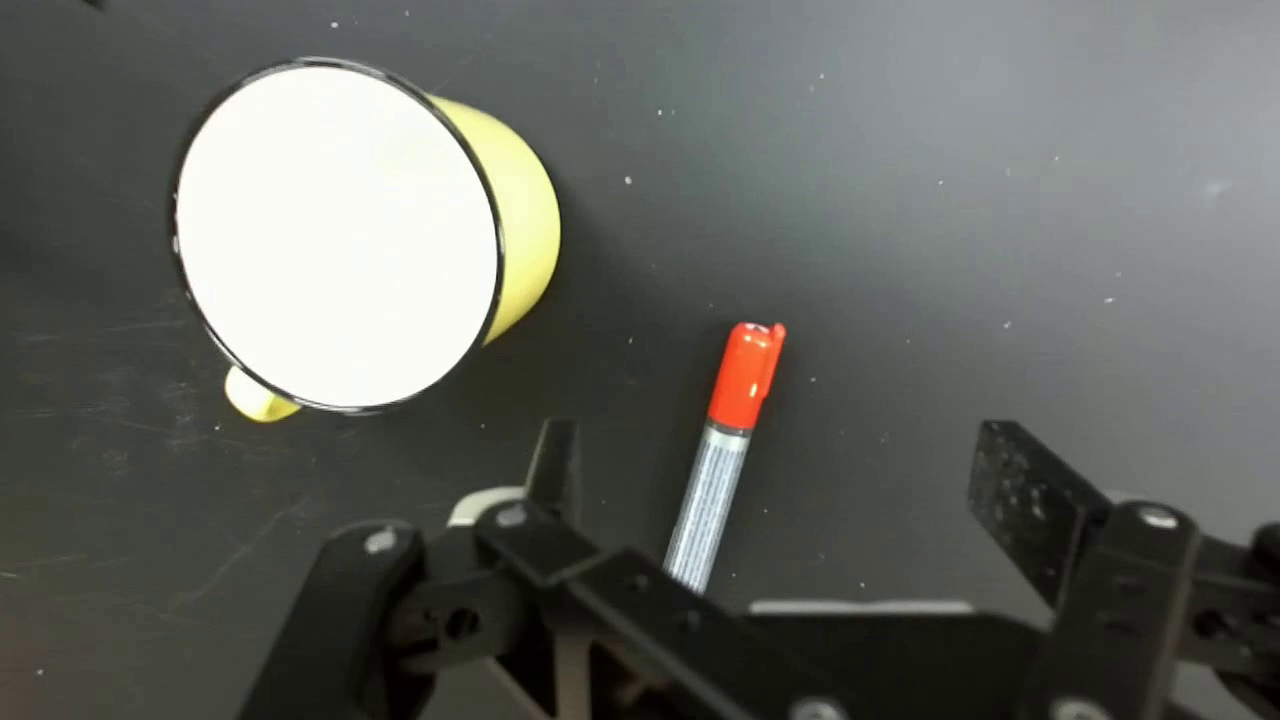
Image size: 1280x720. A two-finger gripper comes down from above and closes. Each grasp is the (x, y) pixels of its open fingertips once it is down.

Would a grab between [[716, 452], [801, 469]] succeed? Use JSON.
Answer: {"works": false, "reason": "finger_hits_object"}

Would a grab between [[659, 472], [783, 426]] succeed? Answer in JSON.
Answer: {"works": true}

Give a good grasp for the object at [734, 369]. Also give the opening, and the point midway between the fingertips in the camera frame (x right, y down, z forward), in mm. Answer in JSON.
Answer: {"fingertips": [[672, 429], [772, 457]], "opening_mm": 40, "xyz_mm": [31, 31, 284]}

